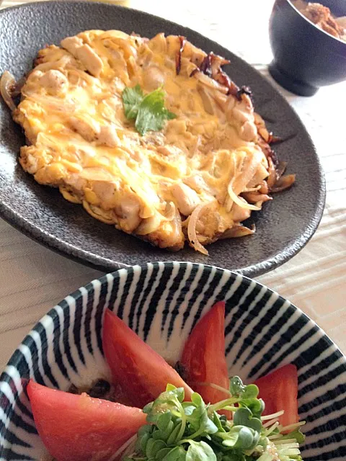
> How long is the chicken piece at (83, 55), measured along its longest visible side?
I'd put the chicken piece at (83, 55) at 1.4 inches.
> the scrambled egg topping, width
I'd say 7.3 inches.
> Based on this photo, what's the distance between the chicken piece at (83, 55) and the scrambled egg topping at (152, 162)?
Roughly 3.9 inches in a straight line.
> Hey, how wide's the tomato wedge at (81, 423)?
Close to 1.2 inches.
> So which is further, the green herb garnish at (145, 109) or the red tomato slice at (207, 356)?
Looks like the green herb garnish.
> Is the breadth of the green herb garnish at (145, 109) smaller than 0.8 inches? Write 1 for yes and 0 for no.
0
> How far into the scene is the tomato wedge at (81, 423), counting from the camera?
About 13.3 inches.
